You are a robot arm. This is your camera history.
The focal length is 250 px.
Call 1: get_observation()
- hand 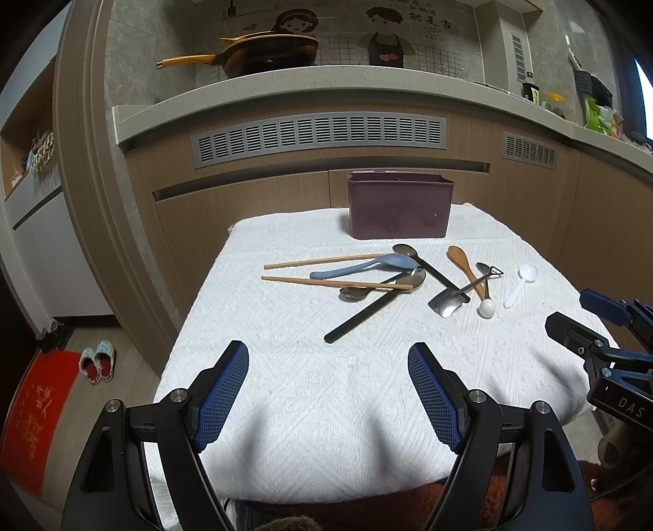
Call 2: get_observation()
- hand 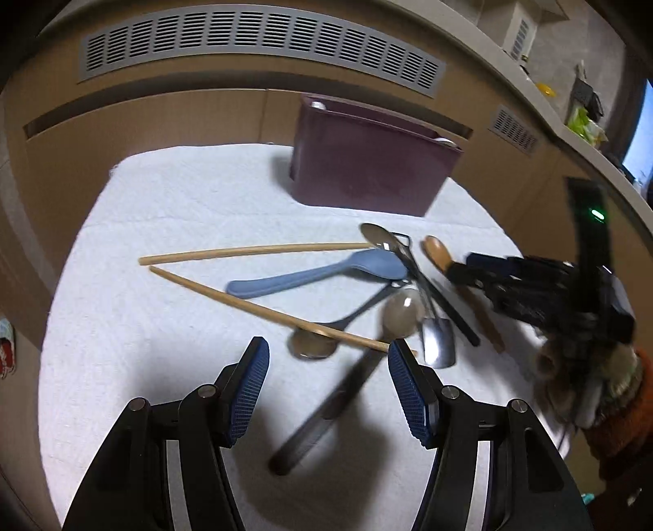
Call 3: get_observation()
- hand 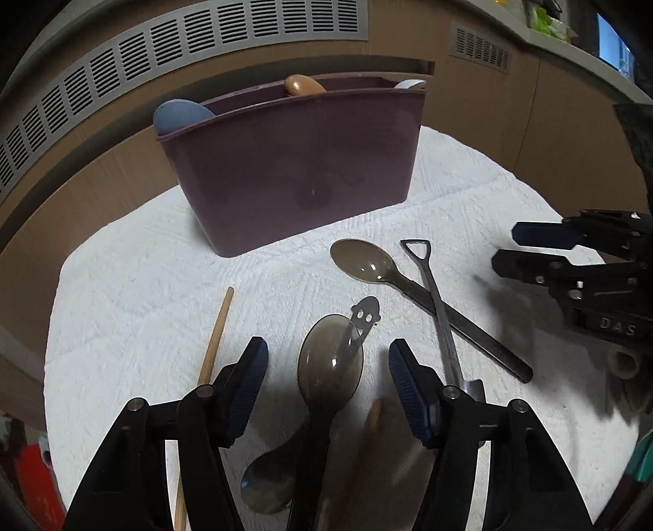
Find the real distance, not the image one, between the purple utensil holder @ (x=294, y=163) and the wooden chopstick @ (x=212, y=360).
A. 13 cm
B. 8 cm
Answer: A. 13 cm
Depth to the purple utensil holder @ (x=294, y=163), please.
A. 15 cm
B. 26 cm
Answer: A. 15 cm
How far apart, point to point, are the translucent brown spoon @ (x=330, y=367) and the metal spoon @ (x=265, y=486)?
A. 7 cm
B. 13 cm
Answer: A. 7 cm
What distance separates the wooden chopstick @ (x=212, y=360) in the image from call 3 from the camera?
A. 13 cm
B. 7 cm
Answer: A. 13 cm
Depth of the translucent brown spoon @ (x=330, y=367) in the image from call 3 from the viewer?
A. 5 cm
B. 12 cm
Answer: B. 12 cm
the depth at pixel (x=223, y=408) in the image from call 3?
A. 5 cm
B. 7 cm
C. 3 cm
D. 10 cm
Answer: B. 7 cm
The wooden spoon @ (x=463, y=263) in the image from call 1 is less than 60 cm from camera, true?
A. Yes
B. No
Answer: A. Yes
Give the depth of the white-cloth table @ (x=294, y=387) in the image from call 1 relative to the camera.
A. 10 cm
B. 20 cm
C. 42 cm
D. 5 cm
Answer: B. 20 cm
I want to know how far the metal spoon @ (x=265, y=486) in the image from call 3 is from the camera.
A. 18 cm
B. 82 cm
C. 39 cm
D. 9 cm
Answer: D. 9 cm
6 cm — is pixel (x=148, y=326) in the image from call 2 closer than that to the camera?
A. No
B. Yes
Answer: A. No
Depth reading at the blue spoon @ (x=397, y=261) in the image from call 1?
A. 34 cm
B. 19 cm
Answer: A. 34 cm
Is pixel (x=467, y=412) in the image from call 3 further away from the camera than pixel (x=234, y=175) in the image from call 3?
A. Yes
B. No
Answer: B. No
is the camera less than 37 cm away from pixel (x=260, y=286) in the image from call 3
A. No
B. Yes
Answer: B. Yes
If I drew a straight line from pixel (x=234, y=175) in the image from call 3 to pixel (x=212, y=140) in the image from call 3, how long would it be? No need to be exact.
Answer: 3 cm
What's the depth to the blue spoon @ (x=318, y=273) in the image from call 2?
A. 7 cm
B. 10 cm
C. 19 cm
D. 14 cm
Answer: C. 19 cm
